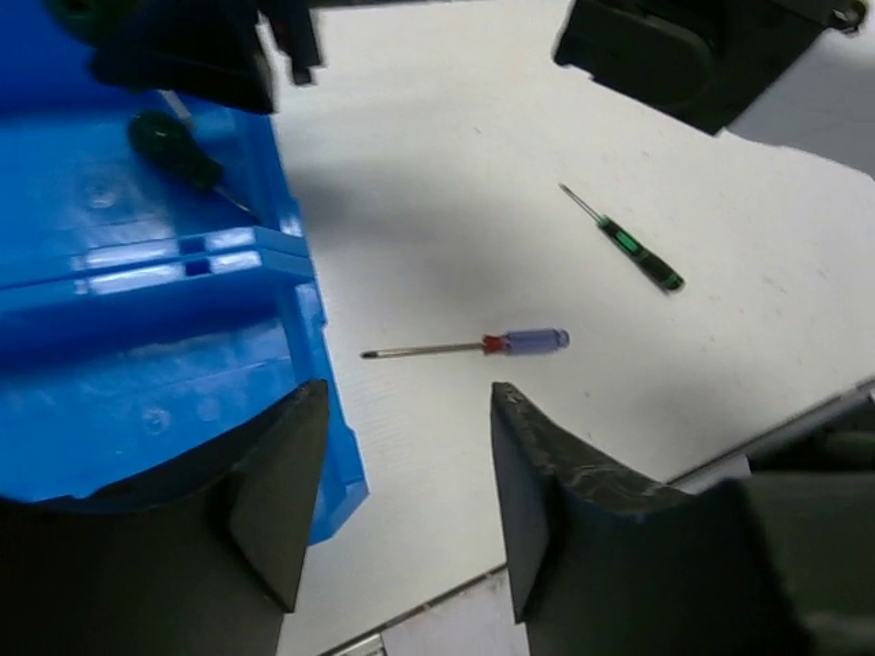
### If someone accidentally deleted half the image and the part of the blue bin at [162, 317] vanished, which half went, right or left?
left

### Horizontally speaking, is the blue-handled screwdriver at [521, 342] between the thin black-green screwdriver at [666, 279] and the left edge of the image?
yes

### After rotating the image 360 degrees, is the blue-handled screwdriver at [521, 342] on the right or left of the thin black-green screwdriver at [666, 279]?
left

